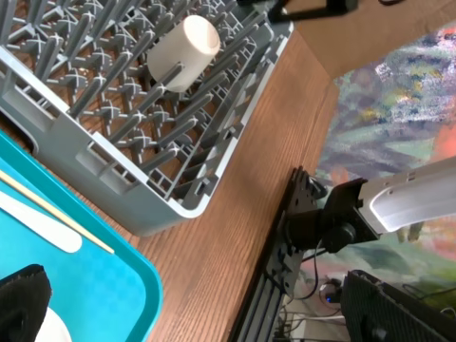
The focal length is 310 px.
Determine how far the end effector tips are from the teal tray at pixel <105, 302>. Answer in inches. 11.1 inches
